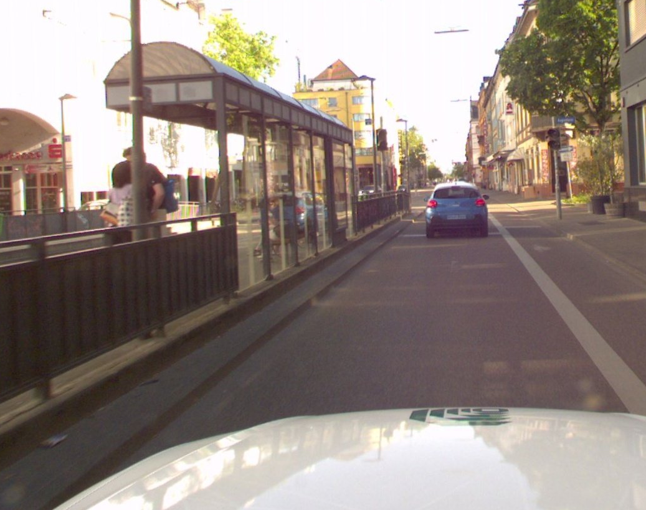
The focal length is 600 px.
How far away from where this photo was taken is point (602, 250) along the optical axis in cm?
1088

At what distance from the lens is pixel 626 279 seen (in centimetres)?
816

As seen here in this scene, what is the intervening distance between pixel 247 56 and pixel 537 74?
1123 inches

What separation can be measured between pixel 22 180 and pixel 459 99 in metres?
32.6

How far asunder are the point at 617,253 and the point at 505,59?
21444mm

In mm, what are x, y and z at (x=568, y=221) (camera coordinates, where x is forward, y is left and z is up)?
(17239, -7458, 905)

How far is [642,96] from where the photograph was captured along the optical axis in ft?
48.5

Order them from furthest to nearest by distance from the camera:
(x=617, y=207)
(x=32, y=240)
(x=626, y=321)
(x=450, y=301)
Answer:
(x=617, y=207), (x=450, y=301), (x=626, y=321), (x=32, y=240)

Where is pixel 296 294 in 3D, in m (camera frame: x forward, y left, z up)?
(8.25, 0.26, -0.49)

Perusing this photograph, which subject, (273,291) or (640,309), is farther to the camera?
(273,291)

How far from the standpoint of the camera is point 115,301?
16.2 ft

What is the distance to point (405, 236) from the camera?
16.8 meters

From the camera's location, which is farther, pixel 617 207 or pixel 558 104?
pixel 558 104

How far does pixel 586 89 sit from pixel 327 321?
92.4ft

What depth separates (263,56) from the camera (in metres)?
43.8

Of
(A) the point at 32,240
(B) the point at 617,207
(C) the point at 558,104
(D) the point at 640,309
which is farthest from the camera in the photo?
(C) the point at 558,104

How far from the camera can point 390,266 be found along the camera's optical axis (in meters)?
11.0

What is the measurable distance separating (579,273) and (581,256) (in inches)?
76.7

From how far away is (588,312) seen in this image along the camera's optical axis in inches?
254

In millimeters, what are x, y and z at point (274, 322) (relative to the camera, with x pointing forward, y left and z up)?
(6737, 435, -677)

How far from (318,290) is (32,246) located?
4.78 m

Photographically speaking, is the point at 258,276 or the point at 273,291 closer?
the point at 273,291

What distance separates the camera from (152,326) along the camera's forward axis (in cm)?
537
